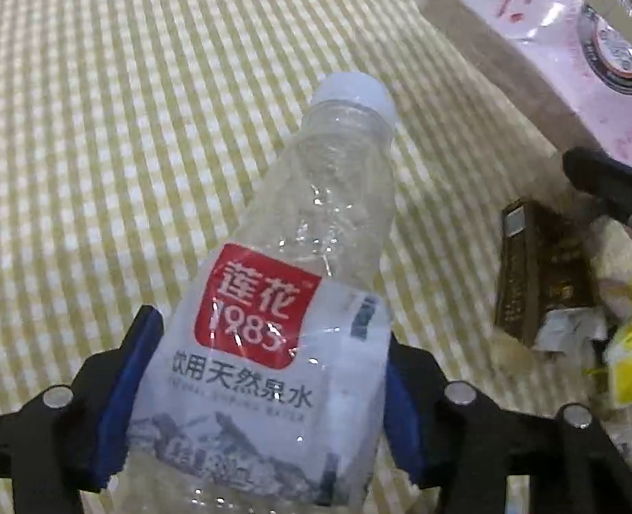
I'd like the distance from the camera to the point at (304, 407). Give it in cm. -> The camera is 9.5 cm from the point at (304, 407).
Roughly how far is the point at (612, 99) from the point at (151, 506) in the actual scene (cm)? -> Straight line: 20.0 cm.
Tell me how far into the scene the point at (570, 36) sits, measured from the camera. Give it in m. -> That's 0.128 m.
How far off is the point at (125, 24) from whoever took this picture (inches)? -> Approximately 7.2 in.
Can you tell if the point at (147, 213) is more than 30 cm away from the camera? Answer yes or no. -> No
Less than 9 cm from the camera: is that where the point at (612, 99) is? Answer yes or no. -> No
